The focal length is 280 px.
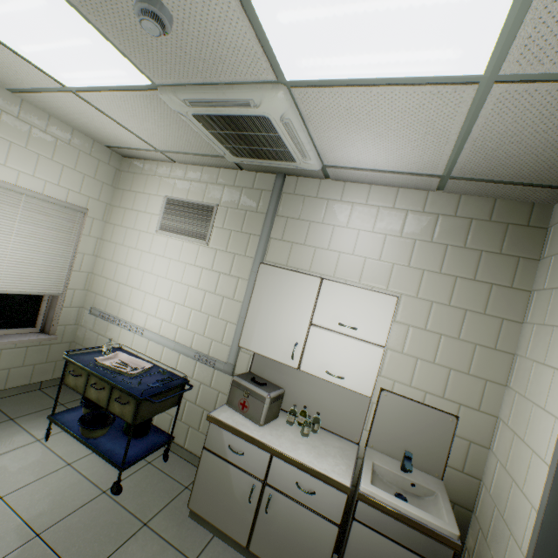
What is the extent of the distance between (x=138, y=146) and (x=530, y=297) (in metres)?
4.17

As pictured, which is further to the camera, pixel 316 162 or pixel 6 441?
pixel 6 441

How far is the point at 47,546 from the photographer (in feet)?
6.34

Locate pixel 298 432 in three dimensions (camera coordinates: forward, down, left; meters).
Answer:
(2.42, 1.33, -0.17)

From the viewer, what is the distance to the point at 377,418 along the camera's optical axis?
2436 millimetres

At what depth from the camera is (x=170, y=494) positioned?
8.52ft

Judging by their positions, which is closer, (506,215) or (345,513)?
(506,215)

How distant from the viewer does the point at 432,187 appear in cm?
239

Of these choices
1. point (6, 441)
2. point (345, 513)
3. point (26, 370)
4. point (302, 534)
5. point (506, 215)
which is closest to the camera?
point (302, 534)

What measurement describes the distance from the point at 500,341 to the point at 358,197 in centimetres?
168

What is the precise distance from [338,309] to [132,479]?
2538 millimetres

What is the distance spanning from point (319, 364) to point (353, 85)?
6.22 feet

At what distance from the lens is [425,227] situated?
8.05 ft

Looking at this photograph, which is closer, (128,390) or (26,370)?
(128,390)

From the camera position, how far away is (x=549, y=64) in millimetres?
1103

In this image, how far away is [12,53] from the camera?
204 cm

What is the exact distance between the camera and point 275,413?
249 cm

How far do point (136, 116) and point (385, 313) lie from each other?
2.75 m

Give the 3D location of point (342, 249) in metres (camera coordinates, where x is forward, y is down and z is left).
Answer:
(2.70, -0.28, -0.61)

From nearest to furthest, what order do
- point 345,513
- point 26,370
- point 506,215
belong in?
point 506,215
point 345,513
point 26,370

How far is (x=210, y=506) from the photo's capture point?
2314mm

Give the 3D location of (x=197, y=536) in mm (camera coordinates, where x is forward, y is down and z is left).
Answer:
(2273, 2099, 664)

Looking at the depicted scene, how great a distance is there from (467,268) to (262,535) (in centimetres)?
266
